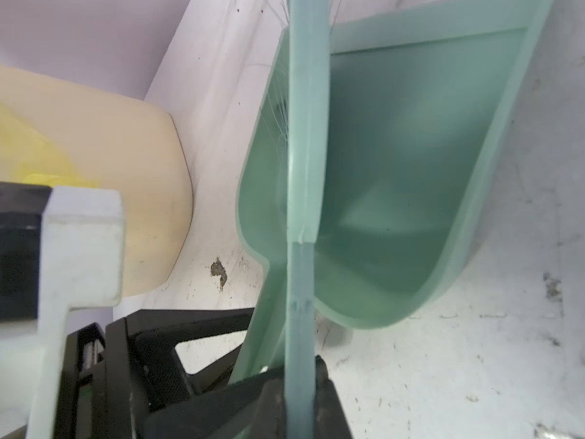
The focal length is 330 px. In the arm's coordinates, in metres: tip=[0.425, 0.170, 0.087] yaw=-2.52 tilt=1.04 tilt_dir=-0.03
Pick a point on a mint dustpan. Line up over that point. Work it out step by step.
Mint dustpan: at (428, 66)
Spot straight below the gripper: (424, 348)
Offset right in the image ~ 0.010 m
Offset up in the image ~ 0.107 m
Image right, in the arm's axes = (cos(yaw), sin(yaw)) = (cos(-2.52), sin(-2.52)) = (-0.813, -0.582)
Image up, in the arm's axes = (-sin(yaw), cos(yaw)) = (0.582, -0.813)
Move = offset right * image right + offset up * image up = 0.010 * (-0.813, -0.582) + 0.107 * (0.582, -0.813) = (0.054, -0.093) m
Target = tip + move = (0.425, 0.170) + (0.054, -0.093) = (0.479, 0.077) m
Distance to move = sqrt(0.054**2 + (-0.093)**2) = 0.108 m
Lined up to begin with (within 0.02 m)? 0.108 >= 0.02, so no
